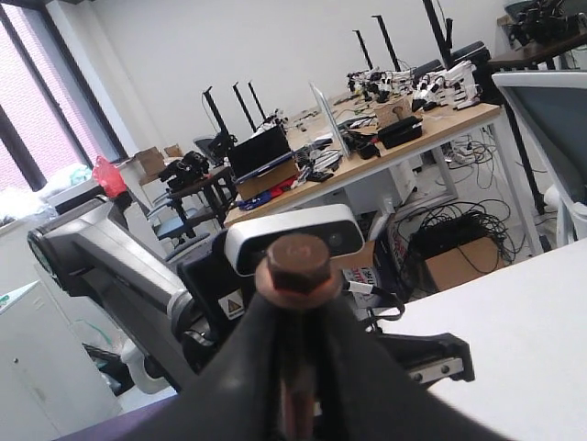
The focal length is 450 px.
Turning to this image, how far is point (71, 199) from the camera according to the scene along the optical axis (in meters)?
3.258

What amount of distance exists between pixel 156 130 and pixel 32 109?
1380mm

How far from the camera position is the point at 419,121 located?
185.0cm

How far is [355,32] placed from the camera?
176.98 inches

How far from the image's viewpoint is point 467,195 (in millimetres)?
2943

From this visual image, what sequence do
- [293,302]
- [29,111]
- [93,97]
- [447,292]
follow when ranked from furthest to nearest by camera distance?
[93,97]
[29,111]
[447,292]
[293,302]

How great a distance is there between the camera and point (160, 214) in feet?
12.037

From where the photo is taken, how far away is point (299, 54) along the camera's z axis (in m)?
4.623

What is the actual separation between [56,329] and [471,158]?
2.945 m

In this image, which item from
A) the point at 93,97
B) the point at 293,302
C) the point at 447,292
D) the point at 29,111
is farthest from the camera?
the point at 93,97

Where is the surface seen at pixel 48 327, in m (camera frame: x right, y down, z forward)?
(-1.182, 0.613, 2.175)

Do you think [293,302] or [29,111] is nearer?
[293,302]

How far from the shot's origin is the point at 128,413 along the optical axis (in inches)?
34.15

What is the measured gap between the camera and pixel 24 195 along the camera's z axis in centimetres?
332.7

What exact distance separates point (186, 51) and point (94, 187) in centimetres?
194.0

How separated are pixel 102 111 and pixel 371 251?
3473 millimetres

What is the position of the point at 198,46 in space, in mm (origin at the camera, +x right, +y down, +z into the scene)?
(-979, -1555, 4598)

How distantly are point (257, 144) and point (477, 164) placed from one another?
193.1 centimetres

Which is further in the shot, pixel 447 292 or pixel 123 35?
pixel 123 35

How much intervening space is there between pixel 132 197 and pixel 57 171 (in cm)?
68.7

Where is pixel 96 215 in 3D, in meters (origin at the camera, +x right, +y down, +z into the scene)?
(-0.245, 0.020, 0.559)

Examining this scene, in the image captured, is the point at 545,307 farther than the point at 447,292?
No

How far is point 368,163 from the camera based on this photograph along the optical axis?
182.0 centimetres
